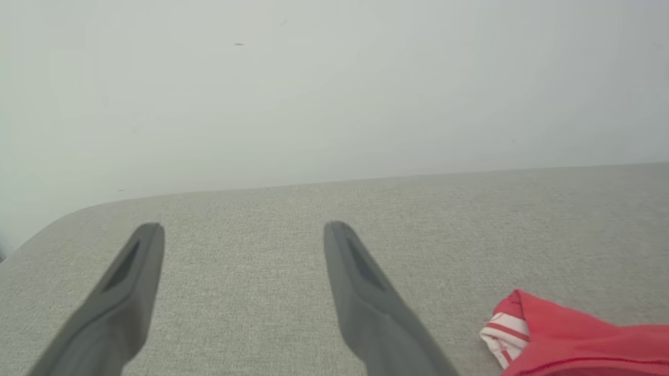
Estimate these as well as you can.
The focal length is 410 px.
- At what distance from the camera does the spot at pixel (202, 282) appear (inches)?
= 13.0
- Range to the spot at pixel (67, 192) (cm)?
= 72.8
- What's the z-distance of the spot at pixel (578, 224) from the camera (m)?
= 0.381
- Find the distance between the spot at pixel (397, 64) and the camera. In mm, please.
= 645
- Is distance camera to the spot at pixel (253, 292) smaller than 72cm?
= Yes
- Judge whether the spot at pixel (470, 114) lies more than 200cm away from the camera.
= No
